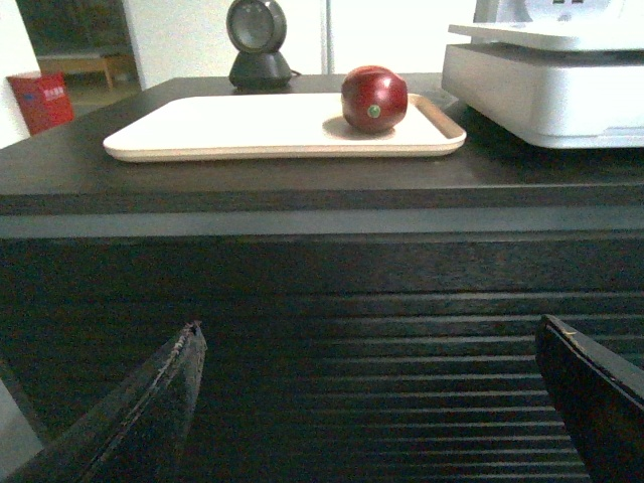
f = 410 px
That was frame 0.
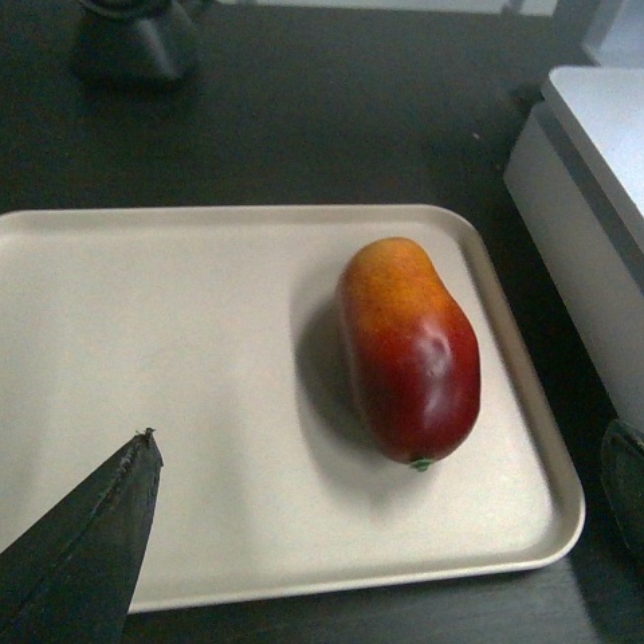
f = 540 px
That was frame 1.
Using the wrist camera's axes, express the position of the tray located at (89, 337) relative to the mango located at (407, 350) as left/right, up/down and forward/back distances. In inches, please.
left 6.1; up 0.2; forward 2.2
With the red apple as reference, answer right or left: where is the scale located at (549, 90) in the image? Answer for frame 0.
right
